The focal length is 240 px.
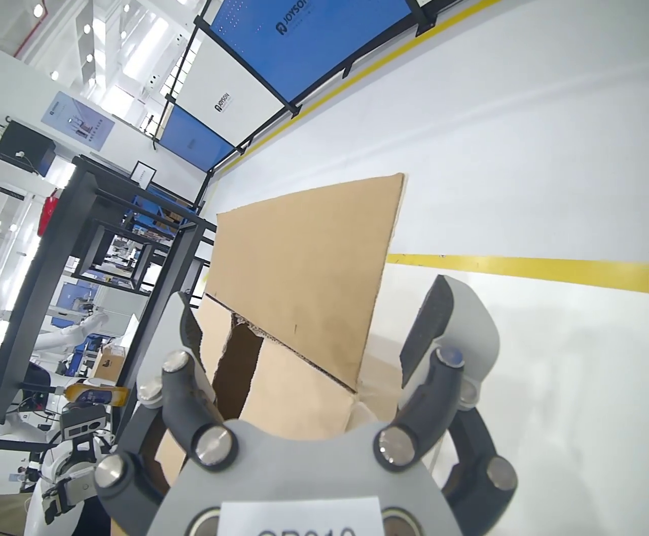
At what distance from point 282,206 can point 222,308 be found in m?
0.145

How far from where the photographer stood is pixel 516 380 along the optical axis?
0.195m

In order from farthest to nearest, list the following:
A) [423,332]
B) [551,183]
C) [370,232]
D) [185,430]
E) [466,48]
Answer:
[466,48], [551,183], [370,232], [423,332], [185,430]

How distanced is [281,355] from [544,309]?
0.716 ft

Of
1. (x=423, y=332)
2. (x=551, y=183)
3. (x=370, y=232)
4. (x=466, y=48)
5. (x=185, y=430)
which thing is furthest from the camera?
(x=466, y=48)

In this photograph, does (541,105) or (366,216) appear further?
(541,105)

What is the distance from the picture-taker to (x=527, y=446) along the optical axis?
17.6 centimetres

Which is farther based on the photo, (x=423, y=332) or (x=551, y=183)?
(x=551, y=183)

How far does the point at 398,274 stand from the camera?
317mm

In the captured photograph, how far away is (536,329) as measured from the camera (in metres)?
0.195

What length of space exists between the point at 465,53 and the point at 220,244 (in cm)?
172.4

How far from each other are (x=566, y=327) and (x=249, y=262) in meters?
0.275

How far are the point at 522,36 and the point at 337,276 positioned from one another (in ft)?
5.491

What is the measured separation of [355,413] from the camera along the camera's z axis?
0.125 metres

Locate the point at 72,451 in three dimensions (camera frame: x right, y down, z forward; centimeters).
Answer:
(-39.6, 29.0, 36.7)

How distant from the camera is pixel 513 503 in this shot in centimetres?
16.9

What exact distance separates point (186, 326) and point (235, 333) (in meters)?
0.164

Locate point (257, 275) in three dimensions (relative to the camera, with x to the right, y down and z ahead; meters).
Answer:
(-0.056, 0.006, 0.227)

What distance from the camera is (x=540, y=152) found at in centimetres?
79.1

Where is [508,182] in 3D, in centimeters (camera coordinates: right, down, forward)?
(68.9, -31.7, 84.0)

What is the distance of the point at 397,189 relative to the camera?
12.2cm

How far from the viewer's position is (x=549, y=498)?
15.5 cm

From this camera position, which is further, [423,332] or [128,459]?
[423,332]
